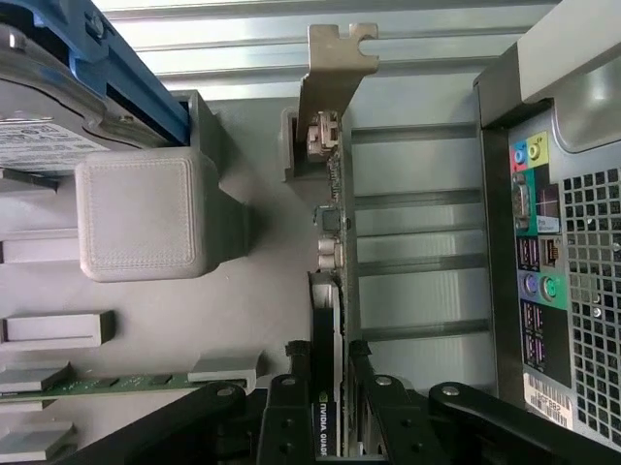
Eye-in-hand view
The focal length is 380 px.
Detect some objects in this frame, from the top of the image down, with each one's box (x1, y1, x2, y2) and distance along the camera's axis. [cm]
gray plastic block: [0, 311, 115, 351], 20.6 cm
gray plastic block: [187, 354, 264, 392], 19.9 cm
gray plastic block: [0, 361, 71, 393], 20.0 cm
green circuit board: [0, 373, 204, 403], 20.4 cm
gray plastic block: [0, 421, 74, 463], 20.2 cm

